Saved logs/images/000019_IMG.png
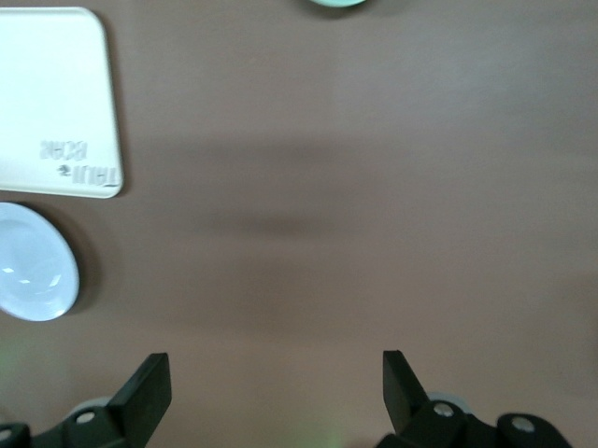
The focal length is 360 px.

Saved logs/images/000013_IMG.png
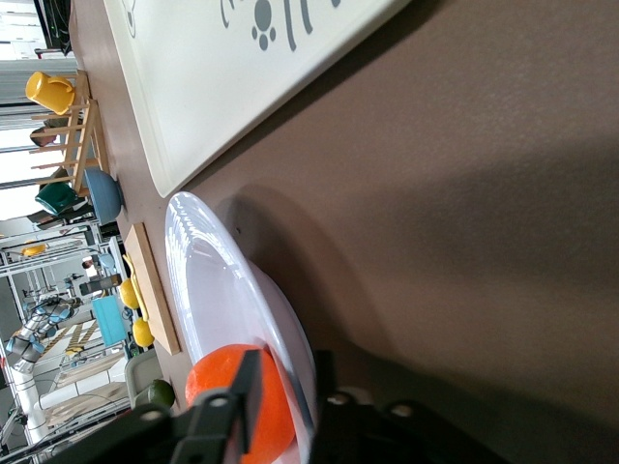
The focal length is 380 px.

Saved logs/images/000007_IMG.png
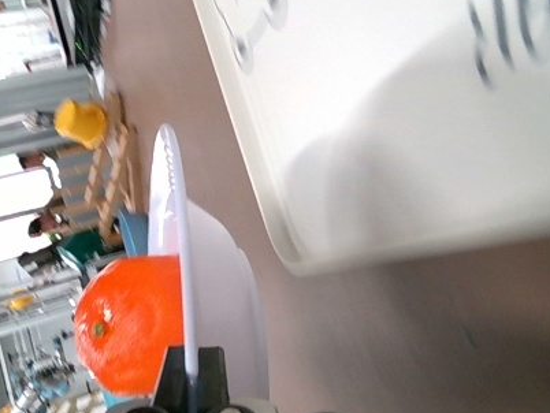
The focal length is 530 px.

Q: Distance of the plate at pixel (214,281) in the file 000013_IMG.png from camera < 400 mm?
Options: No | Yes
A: Yes
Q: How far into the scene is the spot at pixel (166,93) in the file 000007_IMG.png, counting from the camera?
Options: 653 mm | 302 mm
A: 653 mm
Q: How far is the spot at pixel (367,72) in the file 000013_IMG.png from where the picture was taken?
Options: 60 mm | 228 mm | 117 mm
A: 117 mm
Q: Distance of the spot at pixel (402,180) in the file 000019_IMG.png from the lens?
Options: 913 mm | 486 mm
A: 486 mm
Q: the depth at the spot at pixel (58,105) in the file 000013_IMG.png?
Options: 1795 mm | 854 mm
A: 854 mm
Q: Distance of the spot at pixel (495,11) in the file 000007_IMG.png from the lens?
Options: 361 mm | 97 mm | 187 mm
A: 187 mm
